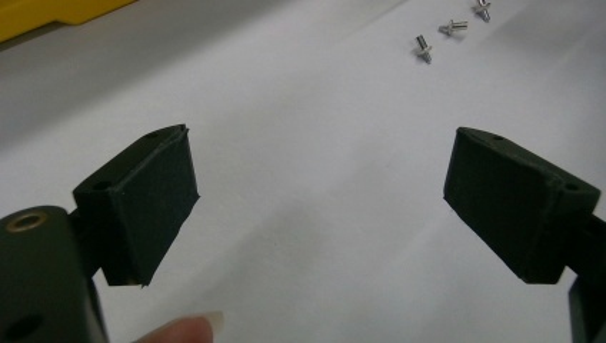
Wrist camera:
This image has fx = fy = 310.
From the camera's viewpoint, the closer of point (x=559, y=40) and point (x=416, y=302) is point (x=416, y=302).
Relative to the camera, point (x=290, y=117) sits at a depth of seventeen centimetres.
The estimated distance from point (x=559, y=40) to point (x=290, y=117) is nineteen centimetres.
